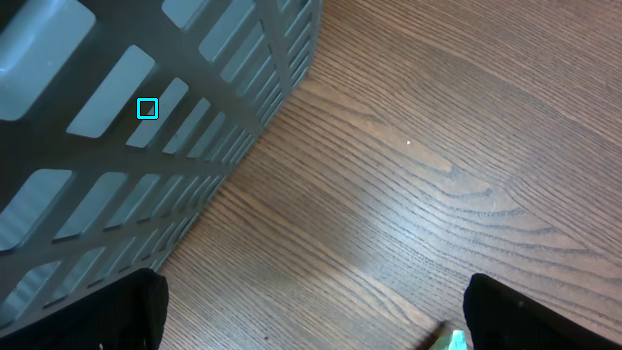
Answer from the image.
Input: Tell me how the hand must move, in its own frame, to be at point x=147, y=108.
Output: 6 cm left; 5 cm up; 4 cm forward
